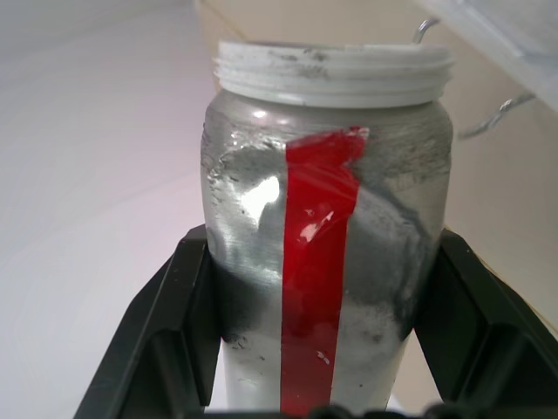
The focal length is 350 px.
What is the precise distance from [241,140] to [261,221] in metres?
0.015

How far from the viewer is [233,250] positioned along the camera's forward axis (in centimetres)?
6.6

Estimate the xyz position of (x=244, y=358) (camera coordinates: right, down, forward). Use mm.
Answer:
(-8, 34, 78)

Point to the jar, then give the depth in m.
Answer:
(328, 253), 0.061 m

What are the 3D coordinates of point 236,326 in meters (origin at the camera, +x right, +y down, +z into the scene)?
(-0.009, 0.026, 0.076)

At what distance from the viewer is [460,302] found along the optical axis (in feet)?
0.215

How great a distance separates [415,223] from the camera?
0.062m

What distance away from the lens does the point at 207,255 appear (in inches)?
2.92

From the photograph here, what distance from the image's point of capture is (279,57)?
5.5 cm

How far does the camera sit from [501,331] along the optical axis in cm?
6.0

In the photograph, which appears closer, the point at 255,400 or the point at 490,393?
the point at 490,393

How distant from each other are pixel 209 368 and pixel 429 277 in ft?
0.165

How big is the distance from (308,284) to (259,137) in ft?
0.092

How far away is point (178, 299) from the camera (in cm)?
6.3

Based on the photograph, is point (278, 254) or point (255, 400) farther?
point (255, 400)

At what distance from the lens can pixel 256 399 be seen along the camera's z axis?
0.274 ft

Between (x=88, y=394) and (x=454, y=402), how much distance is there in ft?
0.226
